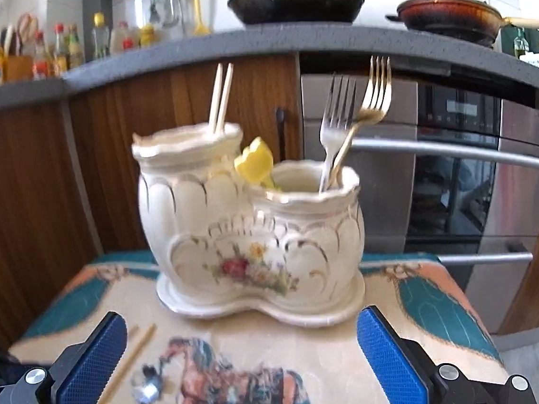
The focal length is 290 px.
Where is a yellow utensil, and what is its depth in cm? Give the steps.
Pixel: (255, 163)
Edge pixels: (234, 168), (273, 162)
Span in pixels = sqrt((273 - 234)^2 + (168 - 162)^2) = 39 px
Actual span ≈ 2.4 cm
Distance from the camera = focal length * actual span / span in pixels = 290 * 2.4 / 39 = 17.8 cm
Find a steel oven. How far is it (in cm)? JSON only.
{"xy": [456, 184], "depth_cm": 43.6}
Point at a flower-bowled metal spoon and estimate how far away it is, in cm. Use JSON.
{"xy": [148, 391], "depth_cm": 18.1}
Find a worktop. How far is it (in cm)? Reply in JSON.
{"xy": [195, 46], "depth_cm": 39.1}
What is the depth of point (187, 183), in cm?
18.4
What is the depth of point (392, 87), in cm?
38.9
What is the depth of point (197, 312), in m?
0.229
